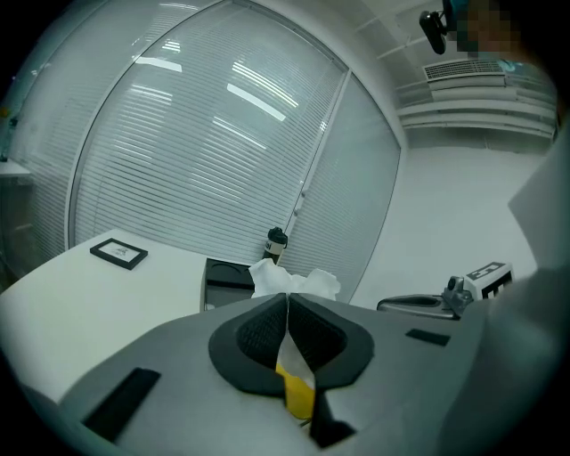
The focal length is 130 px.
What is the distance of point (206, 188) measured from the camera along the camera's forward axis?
0.466 metres

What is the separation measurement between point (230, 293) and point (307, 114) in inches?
33.20

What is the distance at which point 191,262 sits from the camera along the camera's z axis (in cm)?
40.8

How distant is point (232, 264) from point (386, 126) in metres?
1.697

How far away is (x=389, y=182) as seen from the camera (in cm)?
112.1

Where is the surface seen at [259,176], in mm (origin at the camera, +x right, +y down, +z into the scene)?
(-113, -220, 555)

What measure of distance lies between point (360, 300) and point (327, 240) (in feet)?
2.845

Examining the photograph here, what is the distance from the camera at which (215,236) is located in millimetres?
523

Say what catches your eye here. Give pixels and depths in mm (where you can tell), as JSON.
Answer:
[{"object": "paper", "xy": [295, 281]}, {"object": "box", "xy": [226, 272], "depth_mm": 313}]

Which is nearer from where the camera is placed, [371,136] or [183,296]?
[183,296]

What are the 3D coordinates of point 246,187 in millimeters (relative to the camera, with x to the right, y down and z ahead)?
(-166, -169, 540)

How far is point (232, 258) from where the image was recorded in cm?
57.6

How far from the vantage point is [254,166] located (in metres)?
0.534

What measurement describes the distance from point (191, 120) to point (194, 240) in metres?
0.479

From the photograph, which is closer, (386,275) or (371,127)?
(371,127)

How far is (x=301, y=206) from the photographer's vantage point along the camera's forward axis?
0.674 meters

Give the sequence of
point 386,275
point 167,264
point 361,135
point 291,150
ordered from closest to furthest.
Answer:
point 167,264, point 291,150, point 361,135, point 386,275

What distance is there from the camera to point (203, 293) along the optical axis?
230 millimetres
